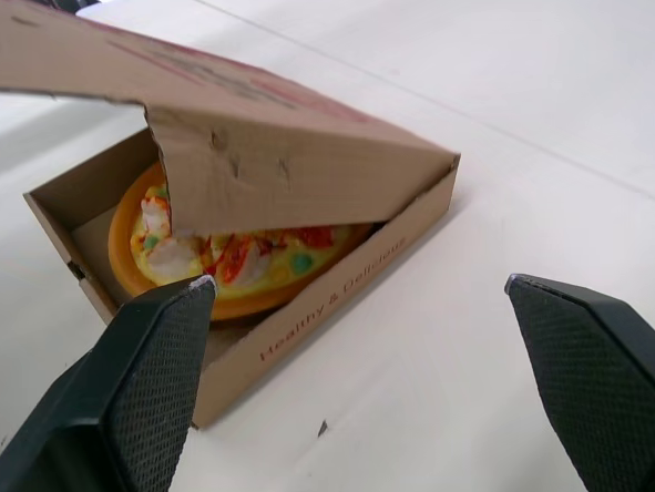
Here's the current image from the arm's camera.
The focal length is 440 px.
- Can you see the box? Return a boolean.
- True
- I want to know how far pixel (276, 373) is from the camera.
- 217 mm.
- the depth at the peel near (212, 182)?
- I can't spot any peel.
